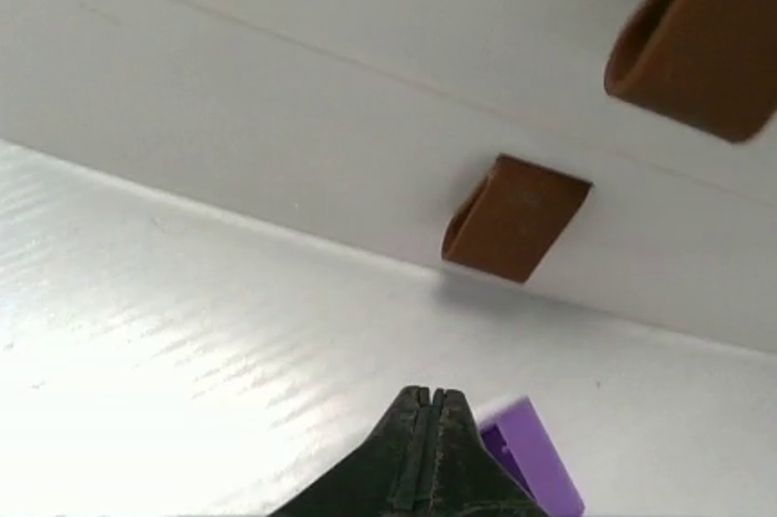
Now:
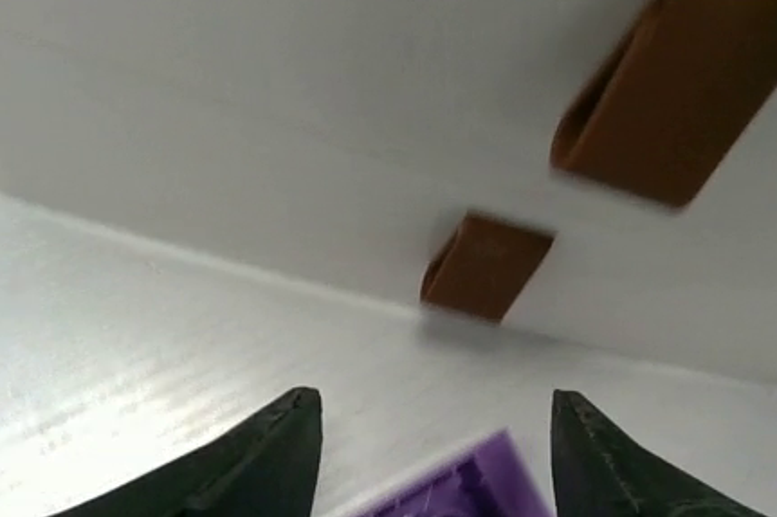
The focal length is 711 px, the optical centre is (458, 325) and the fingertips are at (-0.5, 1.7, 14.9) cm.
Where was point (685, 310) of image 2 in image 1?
[719, 274]
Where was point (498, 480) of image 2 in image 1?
[520, 449]
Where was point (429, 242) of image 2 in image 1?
[453, 190]
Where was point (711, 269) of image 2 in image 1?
[752, 226]
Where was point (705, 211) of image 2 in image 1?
[762, 152]
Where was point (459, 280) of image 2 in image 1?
[486, 233]
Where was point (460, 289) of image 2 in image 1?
[487, 243]
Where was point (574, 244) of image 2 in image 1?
[611, 193]
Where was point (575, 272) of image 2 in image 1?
[606, 230]
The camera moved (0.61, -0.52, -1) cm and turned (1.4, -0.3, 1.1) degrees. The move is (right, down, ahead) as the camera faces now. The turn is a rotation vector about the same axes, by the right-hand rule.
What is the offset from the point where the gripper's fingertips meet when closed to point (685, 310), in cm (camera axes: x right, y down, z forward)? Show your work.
Match in image 1: (719, 274)
Lens distortion: small
Without the rotation = (719, 274) rotated by (-1.4, 0.3, -1.1) degrees = (722, 286)
Parallax in x = 722 − 685 = 37 px
Pixels from centre = 722 − 458 = 264 px
Depth = (focal length × move right − pixels from centre × move ahead) / parallax = (711 × 0.61 − 264 × (-1)) / 37 = (433.71 − (-264)) / 37 = 697.71 / 37 = 18.9 cm
Right of the camera = (x − centre x) × depth / focal length = (685 − 458) × 18.9 / 711 = 6.0 cm
Down from the camera = (y − centre y) × depth / focal length = (310 − 325) × 18.9 / 711 = -0.4 cm
Offset = (right, down, depth) − fingertips = (6.0, -0.4, 18.9) − (-0.5, 1.7, 14.9) = (6.5, -2.1, 4.0) cm
If I closed now, would that point be between the fingertips? no
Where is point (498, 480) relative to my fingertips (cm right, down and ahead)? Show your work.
Match in image 1: (520, 449)
Lens distortion: small
Without the rotation = (520, 449) rotated by (-1.4, 0.3, -1.1) degrees = (527, 466)
Parallax in x = 527 − 498 = 29 px
Pixels from centre = 527 − 458 = 69 px
Depth = (focal length × move right − pixels from centre × move ahead) / parallax = (711 × 0.61 − 69 × (-1)) / 29 = (433.71 − (-69)) / 29 = 502.71 / 29 = 17.3 cm
Right of the camera = (x − centre x) × depth / focal length = (498 − 458) × 17.3 / 711 = 1.0 cm
Down from the camera = (y − centre y) × depth / focal length = (480 − 325) × 17.3 / 711 = 3.8 cm
Offset = (right, down, depth) − fingertips = (1.0, 3.8, 17.3) − (-0.5, 1.7, 14.9) = (1.5, 2.1, 2.4) cm
If I closed now, would that point be between the fingertips? no
